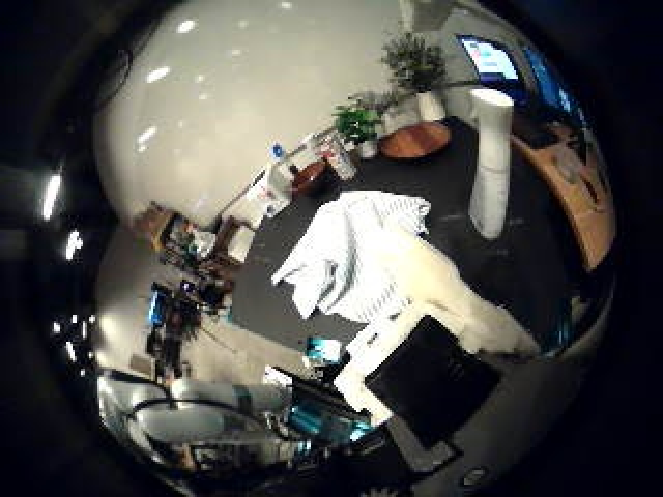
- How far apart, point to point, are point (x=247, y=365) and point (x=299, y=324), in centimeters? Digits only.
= 179.8
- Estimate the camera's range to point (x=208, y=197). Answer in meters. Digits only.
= 1.292
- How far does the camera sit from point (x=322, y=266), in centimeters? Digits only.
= 36.9
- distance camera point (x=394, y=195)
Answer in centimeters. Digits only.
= 38.7
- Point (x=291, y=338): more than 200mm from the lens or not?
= Yes.
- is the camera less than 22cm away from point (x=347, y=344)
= No.
